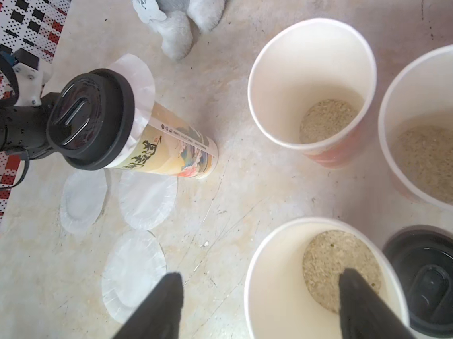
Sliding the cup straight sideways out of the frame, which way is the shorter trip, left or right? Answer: right
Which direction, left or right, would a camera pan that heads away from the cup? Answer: left
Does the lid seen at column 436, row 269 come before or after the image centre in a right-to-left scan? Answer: before
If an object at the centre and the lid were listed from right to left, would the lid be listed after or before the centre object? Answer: before
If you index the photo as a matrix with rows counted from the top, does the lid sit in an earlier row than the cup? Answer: no
